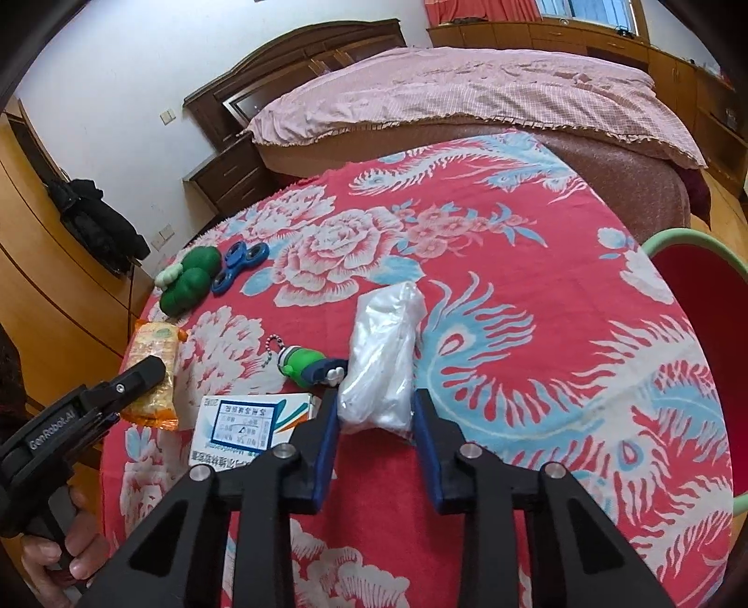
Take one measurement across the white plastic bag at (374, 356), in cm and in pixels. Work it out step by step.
True size ~ 2.8 cm
Edges: (350, 353), (412, 362)
Size in pixels = sqrt((412 - 350)**2 + (362 - 353)**2) = 63 px
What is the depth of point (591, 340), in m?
0.117
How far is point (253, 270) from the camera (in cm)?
25.4
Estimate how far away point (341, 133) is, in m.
0.848
